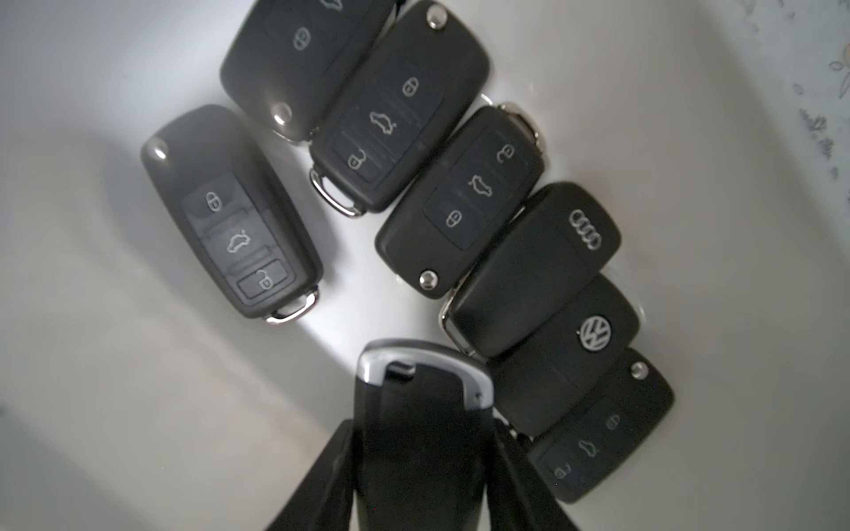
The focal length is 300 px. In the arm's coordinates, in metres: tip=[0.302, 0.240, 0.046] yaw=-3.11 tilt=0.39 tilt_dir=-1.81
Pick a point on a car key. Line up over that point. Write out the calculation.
Car key: at (423, 390)
Where the gripper would land: (422, 435)
Offset right in the image ≈ -0.001 m
Offset up in the image ≈ 0.018 m
Image right, in the arm's axes = (cos(yaw), sin(yaw)) = (cos(-3.11), sin(-3.11)) = (-1.000, -0.032)
Image up, in the arm's axes = (-sin(yaw), cos(yaw)) = (0.032, -1.000)
Move = offset right × image right + offset up × image up = -0.001 × (-1.000, -0.032) + 0.018 × (0.032, -1.000) = (0.002, -0.018) m
Target = tip + move = (0.302, 0.240) + (0.002, -0.018) = (0.304, 0.222) m
Length of the move = √(0.002² + (-0.018)²) = 0.018 m
Lined up before moving (within 0.02 m)? 0.018 < 0.02, so yes
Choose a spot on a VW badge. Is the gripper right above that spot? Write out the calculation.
VW badge: at (595, 333)
Where the gripper would land: (422, 435)
Offset right in the image ≈ 0.066 m
Offset up in the image ≈ 0.025 m
Image right, in the arm's axes = (cos(yaw), sin(yaw)) = (cos(-3.11), sin(-3.11)) = (-1.000, -0.032)
Image up, in the arm's axes = (-sin(yaw), cos(yaw)) = (0.032, -1.000)
Move = offset right × image right + offset up × image up = 0.066 × (-1.000, -0.032) + 0.025 × (0.032, -1.000) = (-0.065, -0.027) m
Target = tip + move = (0.302, 0.240) + (-0.065, -0.027) = (0.237, 0.213) m
Length of the move = √((-0.065)² + (-0.027)²) = 0.070 m
Lined up (within 0.02 m)? 0.070 ≥ 0.02, so no
